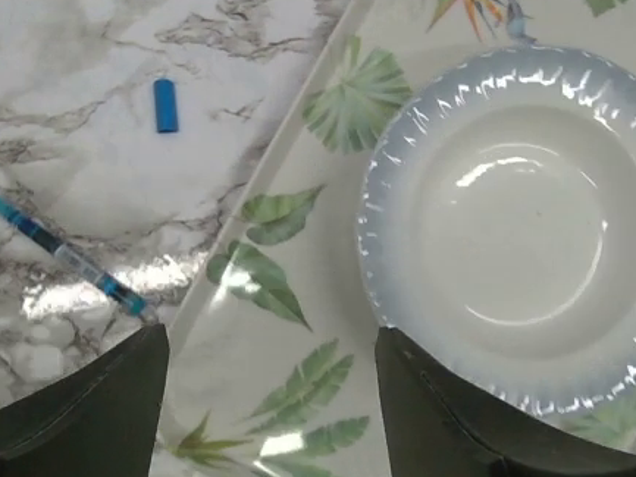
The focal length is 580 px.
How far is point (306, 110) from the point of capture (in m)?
0.355

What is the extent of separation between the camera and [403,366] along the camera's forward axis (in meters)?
0.111

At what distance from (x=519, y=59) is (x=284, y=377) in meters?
0.226

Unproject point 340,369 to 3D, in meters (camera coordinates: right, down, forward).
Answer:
(0.013, 0.080, 0.348)

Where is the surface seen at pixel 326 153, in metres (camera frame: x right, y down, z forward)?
(0.005, -0.052, 0.355)

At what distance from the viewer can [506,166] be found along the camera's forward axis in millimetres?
353

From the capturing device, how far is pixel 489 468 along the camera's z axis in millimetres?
62

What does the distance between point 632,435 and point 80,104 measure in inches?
15.94

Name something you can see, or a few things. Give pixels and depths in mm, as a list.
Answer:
- white plate (538, 223): 355 mm
- thin blue pen (62, 254): 329 mm
- blue cap (163, 106): 343 mm
- leaf-patterned tray (263, 350): 344 mm

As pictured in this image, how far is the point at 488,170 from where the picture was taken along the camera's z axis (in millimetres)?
352

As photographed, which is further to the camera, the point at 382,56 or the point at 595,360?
the point at 382,56

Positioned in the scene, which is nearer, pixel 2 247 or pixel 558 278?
pixel 2 247

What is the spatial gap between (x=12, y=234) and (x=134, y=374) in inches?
10.39

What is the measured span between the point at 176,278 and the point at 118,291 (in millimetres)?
35

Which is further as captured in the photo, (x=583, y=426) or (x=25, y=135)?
(x=583, y=426)

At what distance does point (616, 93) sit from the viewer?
1.097ft

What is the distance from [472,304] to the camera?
34.6 cm

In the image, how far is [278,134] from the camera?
1.112ft
